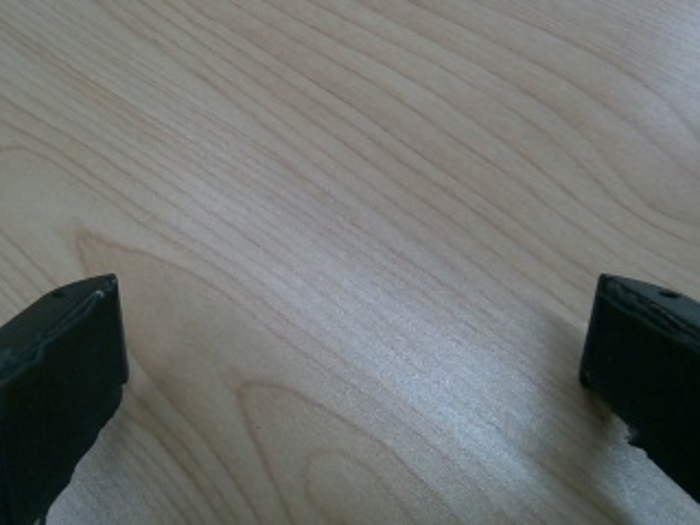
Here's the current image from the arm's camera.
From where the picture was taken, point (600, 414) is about 0.10 metres away.
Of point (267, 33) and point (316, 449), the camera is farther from point (267, 33).
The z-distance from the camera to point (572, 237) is 0.12 metres.
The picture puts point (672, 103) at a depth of 0.13 metres.
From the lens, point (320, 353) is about 0.10 metres away.
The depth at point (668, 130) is 0.13 metres.
